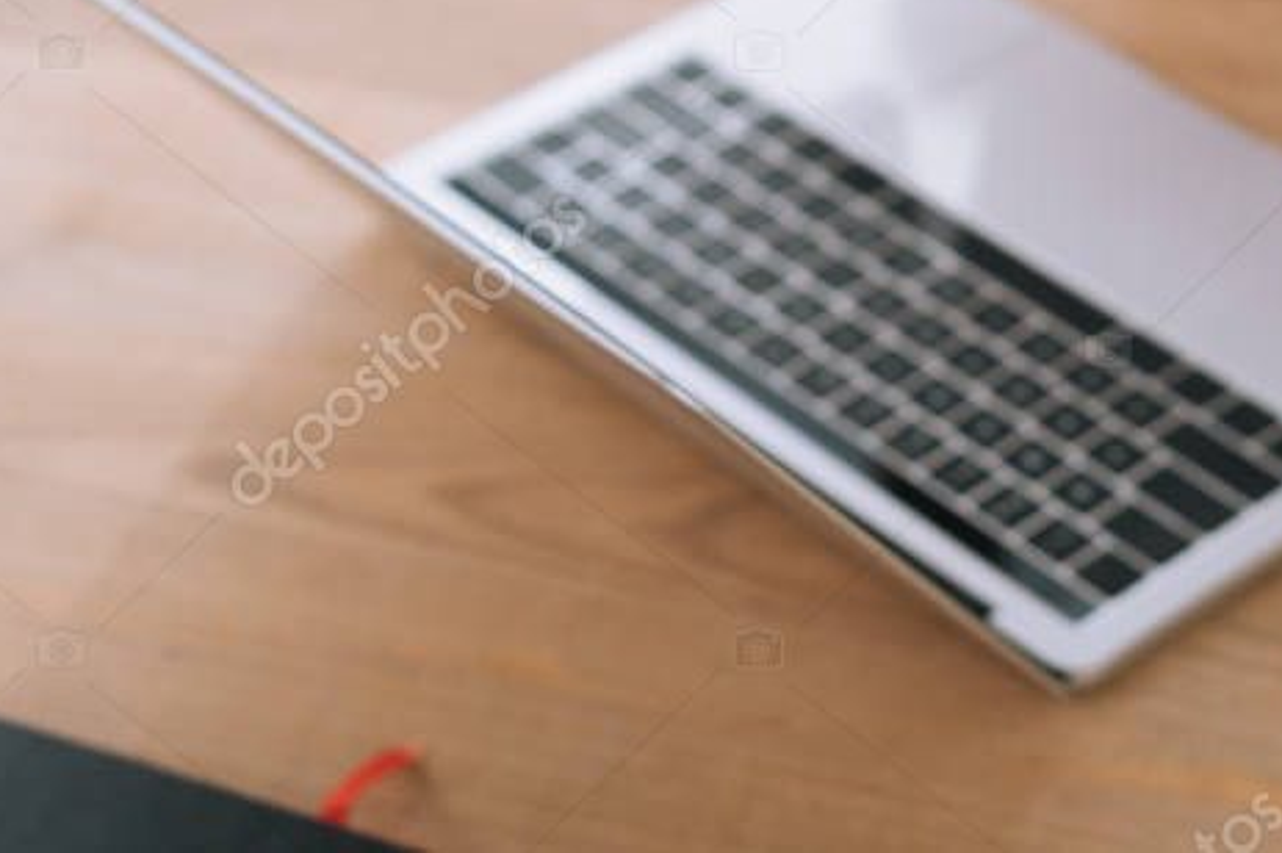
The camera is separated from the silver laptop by 1.076 metres.
